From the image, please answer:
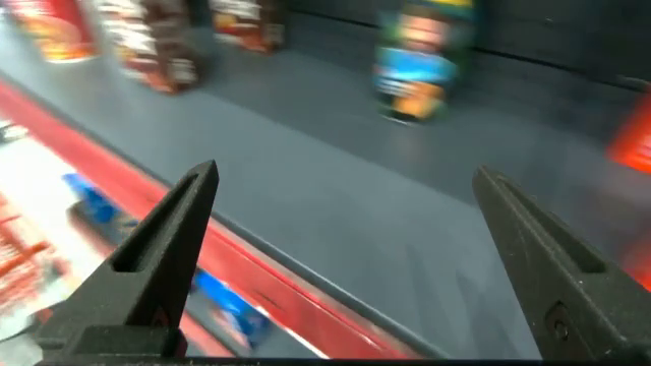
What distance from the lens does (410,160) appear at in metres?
0.281

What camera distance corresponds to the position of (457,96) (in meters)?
0.354

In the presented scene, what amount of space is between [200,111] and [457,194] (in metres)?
0.252

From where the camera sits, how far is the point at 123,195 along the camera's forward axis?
0.275 meters

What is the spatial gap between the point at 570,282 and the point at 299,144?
0.796ft

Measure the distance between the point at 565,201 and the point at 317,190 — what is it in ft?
0.604

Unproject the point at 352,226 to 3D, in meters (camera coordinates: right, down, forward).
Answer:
(0.020, 0.031, 0.233)

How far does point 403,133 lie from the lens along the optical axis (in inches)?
12.18

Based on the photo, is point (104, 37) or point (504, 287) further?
point (104, 37)

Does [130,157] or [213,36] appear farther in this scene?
[213,36]

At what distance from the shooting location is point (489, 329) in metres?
0.177

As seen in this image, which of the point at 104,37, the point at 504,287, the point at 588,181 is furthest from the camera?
the point at 104,37

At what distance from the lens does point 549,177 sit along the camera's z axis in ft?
0.863

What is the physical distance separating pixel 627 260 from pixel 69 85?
0.522 m

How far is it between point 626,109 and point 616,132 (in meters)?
0.042

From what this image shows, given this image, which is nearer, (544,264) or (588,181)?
(544,264)

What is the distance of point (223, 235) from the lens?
232 mm

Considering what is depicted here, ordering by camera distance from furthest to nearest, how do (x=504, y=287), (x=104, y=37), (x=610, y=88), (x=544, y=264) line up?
(x=104, y=37), (x=610, y=88), (x=504, y=287), (x=544, y=264)

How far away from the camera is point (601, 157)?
27.9 cm

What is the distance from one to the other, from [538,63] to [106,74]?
0.500 meters

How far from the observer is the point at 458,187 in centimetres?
25.7

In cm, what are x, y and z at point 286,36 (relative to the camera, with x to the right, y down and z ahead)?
(-5.2, -20.4, 46.3)

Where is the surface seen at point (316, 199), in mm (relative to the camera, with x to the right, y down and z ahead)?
(-5, 13, 250)
